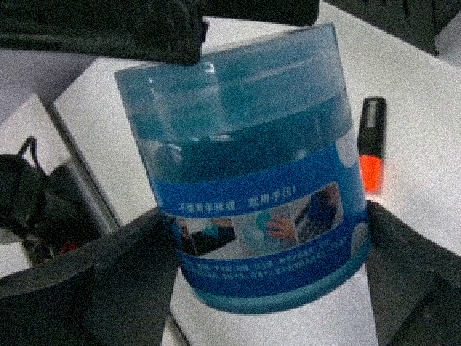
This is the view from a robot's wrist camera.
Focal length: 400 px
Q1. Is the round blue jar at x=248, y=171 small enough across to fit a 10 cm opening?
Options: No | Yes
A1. Yes

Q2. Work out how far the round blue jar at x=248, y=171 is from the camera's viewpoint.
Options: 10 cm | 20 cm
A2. 10 cm

